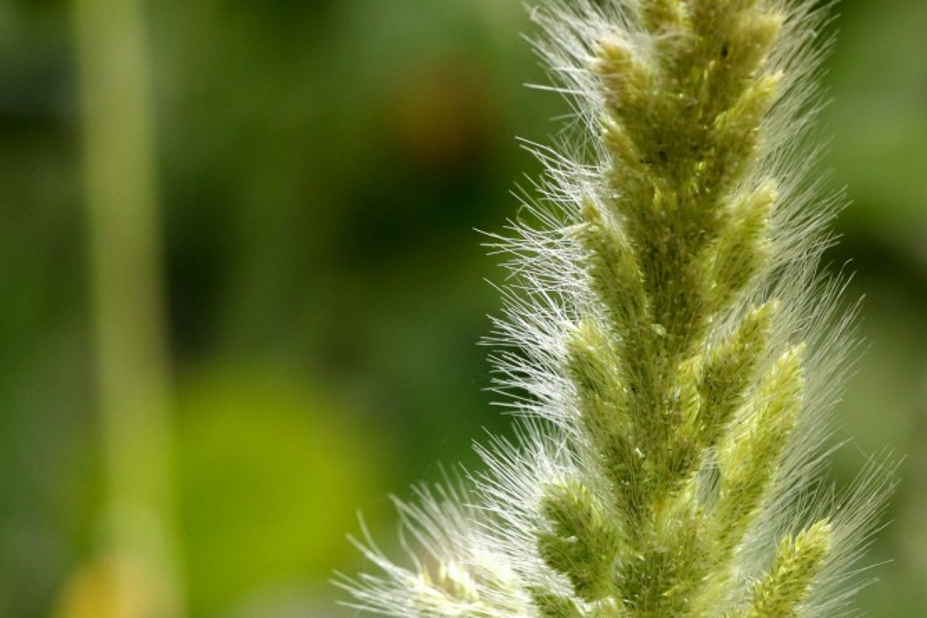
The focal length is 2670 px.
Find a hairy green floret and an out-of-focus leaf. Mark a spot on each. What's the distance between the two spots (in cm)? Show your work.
Hairy green floret: at (651, 470), depth ≈ 12.4 cm
Out-of-focus leaf: at (261, 487), depth ≈ 27.8 cm
Difference across the image ≈ 3.6 cm
Depth difference = 27.8 - 12.4 = 15.4 cm
Total distance = √(difference across the image² + depth difference²) = √(3.6² + 15.4²) = 15.8 cm
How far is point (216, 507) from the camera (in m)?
0.276
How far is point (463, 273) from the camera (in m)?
0.324
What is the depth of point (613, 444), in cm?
12.4
